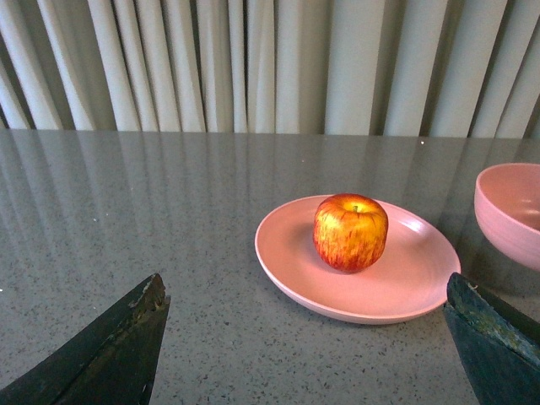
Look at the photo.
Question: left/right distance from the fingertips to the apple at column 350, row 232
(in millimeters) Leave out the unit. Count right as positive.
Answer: 62

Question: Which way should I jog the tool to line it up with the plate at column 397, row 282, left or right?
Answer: right

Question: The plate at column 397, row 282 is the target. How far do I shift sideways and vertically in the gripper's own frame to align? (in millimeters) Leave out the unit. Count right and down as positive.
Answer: [112, 151]

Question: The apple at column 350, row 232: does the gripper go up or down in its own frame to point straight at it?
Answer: down

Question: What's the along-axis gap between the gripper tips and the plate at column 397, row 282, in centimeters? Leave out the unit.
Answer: 16.2

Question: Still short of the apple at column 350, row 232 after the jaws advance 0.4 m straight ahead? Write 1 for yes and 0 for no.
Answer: 0

